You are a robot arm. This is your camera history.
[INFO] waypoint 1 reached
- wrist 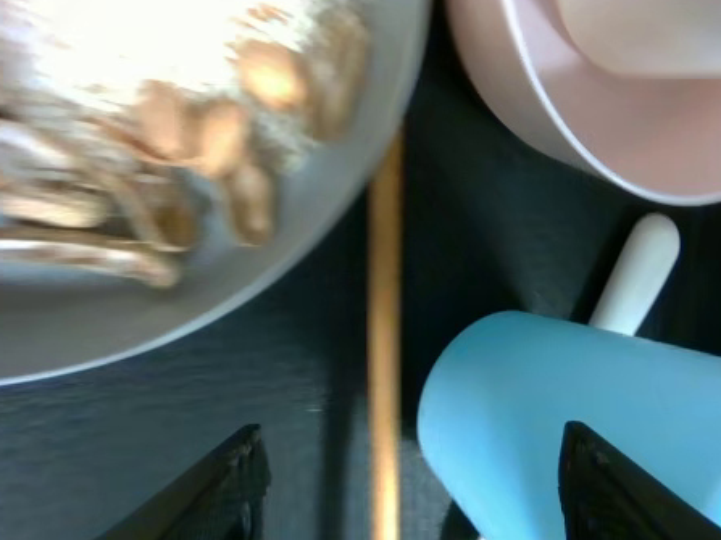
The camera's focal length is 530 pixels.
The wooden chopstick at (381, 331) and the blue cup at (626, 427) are 69 mm apart.
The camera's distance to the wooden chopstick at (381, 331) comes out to 147 mm.
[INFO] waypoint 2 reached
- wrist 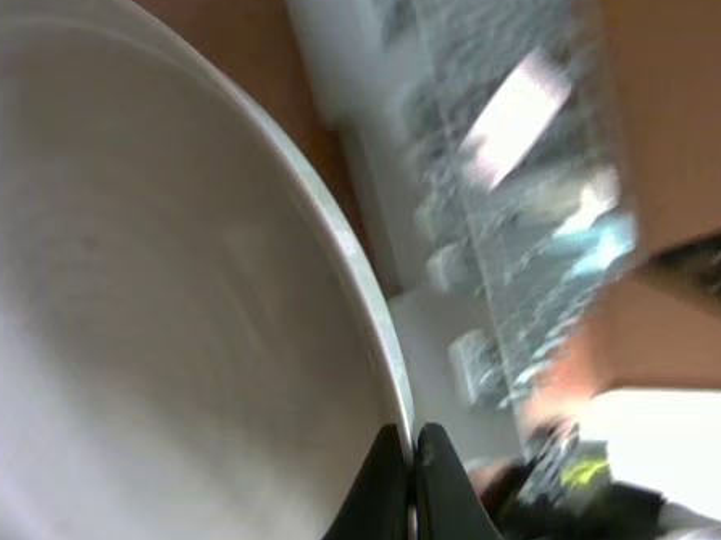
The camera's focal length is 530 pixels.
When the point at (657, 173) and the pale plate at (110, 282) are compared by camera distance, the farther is the point at (657, 173).
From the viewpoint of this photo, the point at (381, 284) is 454 mm away.
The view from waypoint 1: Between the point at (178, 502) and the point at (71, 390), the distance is 85 mm.
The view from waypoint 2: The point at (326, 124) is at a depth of 421 mm.
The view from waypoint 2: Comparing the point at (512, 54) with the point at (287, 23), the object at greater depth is the point at (512, 54).
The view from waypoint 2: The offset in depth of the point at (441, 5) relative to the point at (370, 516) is 345 mm.
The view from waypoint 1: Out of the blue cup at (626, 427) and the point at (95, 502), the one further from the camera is the point at (95, 502).
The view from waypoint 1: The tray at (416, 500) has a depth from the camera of 172 mm.
